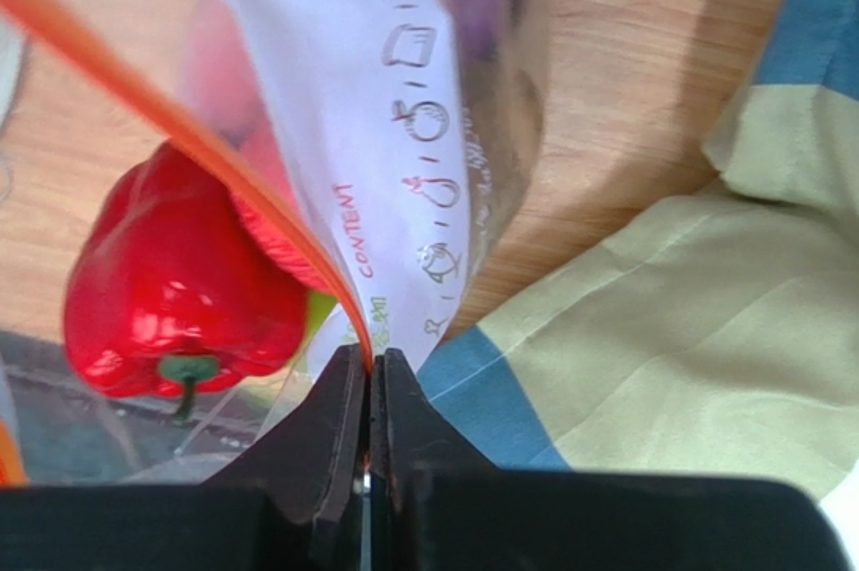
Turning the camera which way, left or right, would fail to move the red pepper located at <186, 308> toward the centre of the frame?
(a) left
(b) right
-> b
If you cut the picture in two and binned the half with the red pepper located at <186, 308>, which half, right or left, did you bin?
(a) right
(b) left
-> b
